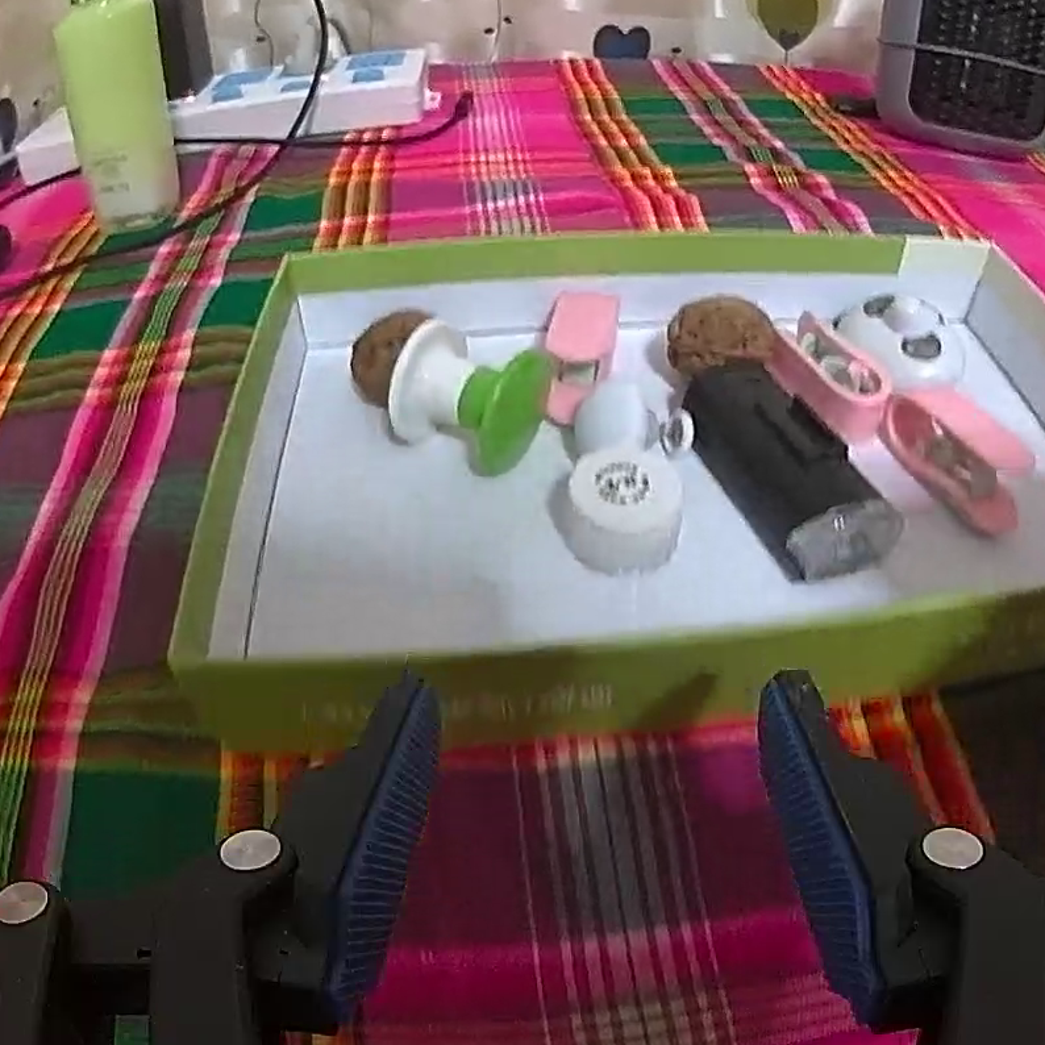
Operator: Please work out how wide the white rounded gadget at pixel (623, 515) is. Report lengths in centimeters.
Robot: Approximately 2.7 cm.
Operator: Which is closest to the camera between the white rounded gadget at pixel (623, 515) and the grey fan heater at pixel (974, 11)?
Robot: Looks like the white rounded gadget.
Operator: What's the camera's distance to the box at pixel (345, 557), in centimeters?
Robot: 19.1 cm or so.
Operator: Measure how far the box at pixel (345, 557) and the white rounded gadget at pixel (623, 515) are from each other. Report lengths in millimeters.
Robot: It comes to 69 mm.
